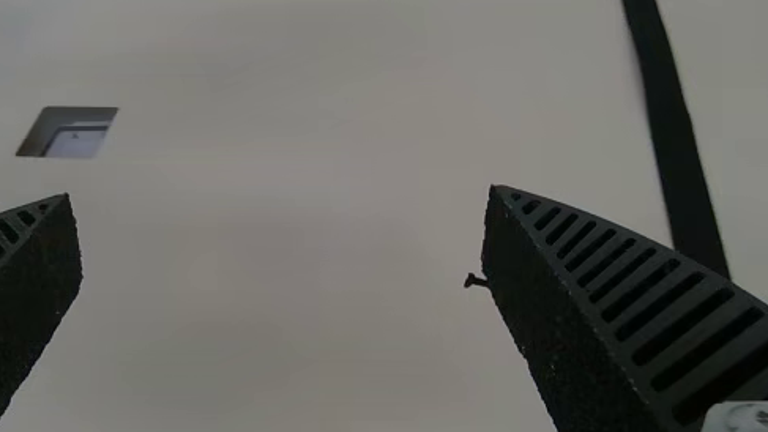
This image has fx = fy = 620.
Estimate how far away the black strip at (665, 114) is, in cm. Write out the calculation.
Real span ≈ 2.5 cm
Opposite edges: (648, 119), (686, 109)
Span in pixels = √((686 − 648)² + (119 − 109)²) = 39 px
Distance = focal length × real span / span in pixels = 620 × 2.5 / 39 = 39.7 cm
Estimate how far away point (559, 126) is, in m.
0.389
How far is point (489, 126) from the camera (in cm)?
39.6
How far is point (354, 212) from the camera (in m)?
0.367
